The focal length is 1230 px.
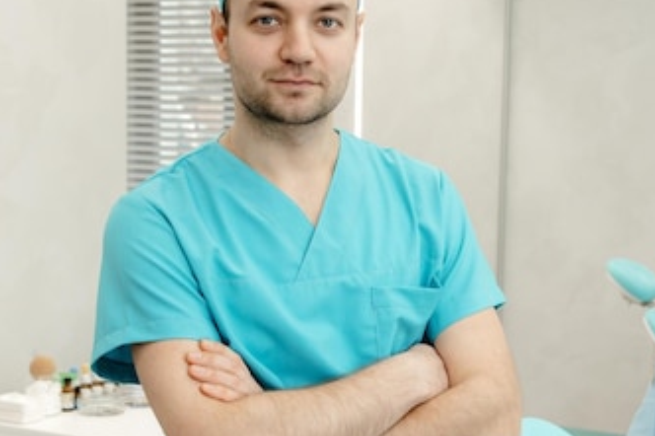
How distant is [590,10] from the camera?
5085 millimetres

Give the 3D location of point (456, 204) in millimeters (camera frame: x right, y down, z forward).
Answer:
(175, -19, 1649)

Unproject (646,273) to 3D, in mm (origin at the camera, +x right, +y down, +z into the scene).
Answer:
(1023, 178, 3877)

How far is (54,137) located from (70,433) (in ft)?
2.71

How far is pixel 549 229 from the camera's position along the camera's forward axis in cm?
525

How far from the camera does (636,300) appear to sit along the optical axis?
3830 mm

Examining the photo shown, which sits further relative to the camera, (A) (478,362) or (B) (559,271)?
(B) (559,271)

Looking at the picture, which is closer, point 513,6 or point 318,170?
point 318,170

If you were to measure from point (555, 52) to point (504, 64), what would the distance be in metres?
0.22

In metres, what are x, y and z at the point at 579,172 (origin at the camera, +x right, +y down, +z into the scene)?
(1.07, -0.19, 5.16)

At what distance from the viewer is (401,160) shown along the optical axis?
1.64 meters

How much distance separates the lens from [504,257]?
211 inches

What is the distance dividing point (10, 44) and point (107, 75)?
1.18 feet

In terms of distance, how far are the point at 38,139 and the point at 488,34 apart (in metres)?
2.48

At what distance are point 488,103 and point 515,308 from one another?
36.0 inches

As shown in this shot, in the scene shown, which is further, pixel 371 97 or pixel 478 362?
pixel 371 97

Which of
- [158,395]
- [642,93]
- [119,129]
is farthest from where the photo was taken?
[642,93]

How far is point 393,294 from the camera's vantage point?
153 cm

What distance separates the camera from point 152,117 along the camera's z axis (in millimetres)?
6021

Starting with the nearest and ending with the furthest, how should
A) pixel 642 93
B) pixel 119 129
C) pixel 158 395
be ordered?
pixel 158 395 → pixel 119 129 → pixel 642 93

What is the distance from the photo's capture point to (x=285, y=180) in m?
1.56

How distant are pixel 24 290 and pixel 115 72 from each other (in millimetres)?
675

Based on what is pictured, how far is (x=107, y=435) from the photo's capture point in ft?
9.54
